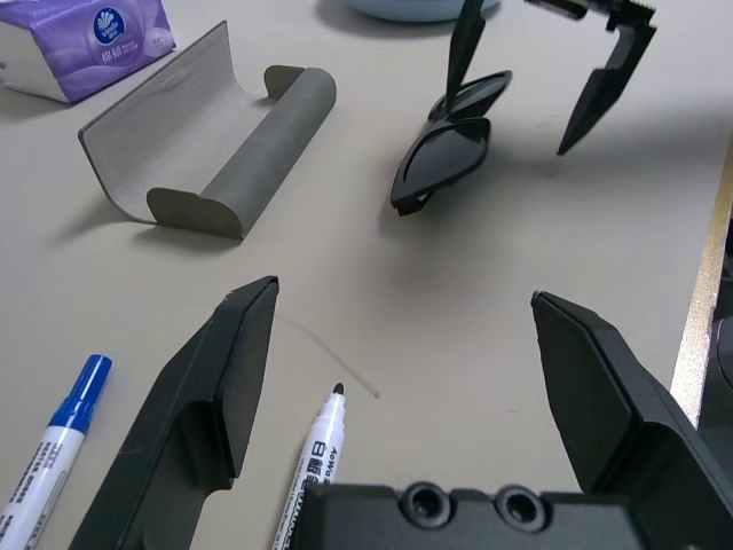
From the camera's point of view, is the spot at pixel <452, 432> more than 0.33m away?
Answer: no
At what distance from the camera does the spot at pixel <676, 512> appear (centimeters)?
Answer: about 7.1cm
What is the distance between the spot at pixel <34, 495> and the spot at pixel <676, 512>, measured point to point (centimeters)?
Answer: about 19.4cm
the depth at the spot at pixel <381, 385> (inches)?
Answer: about 7.7in
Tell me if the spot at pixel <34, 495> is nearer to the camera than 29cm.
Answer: yes
